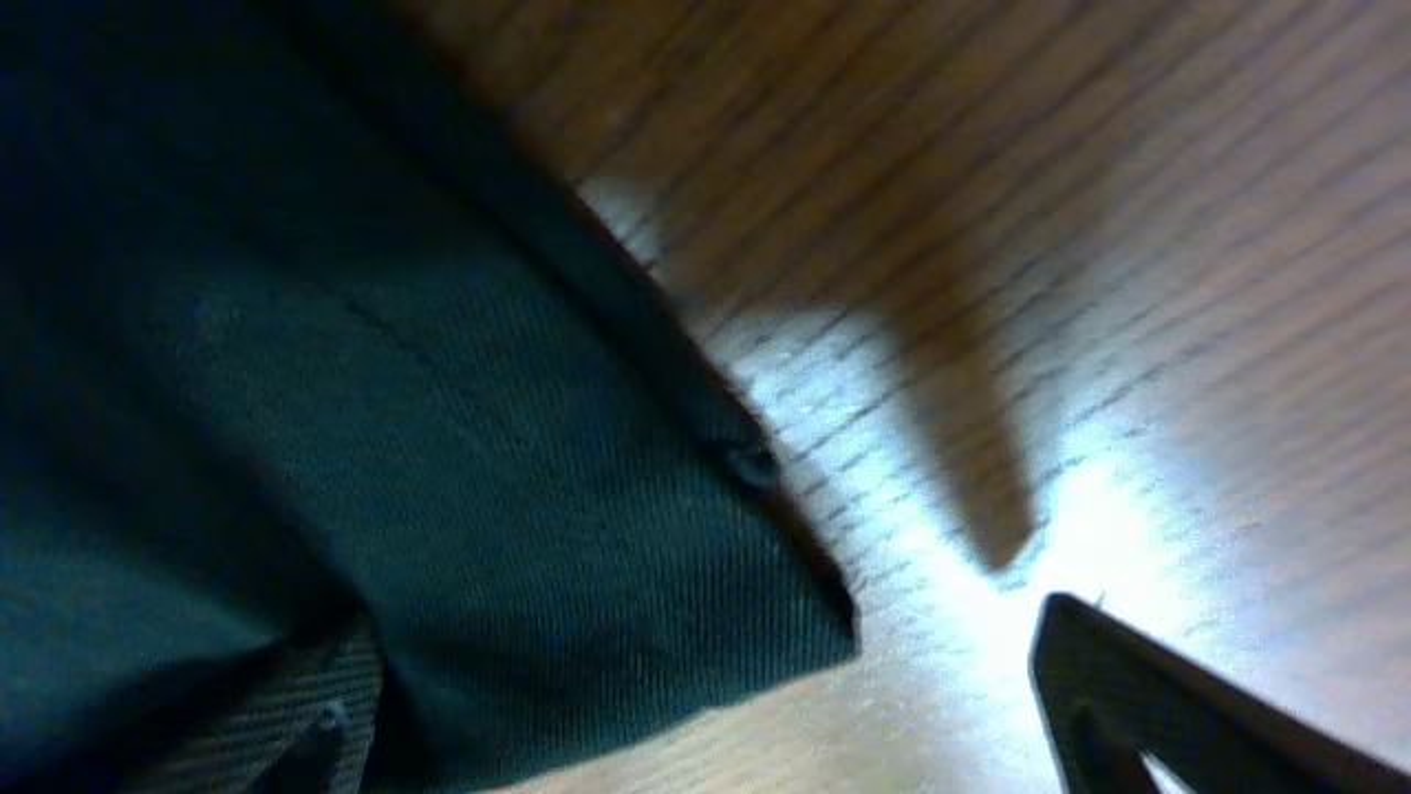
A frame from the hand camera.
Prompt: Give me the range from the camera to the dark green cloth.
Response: 6.7 cm.

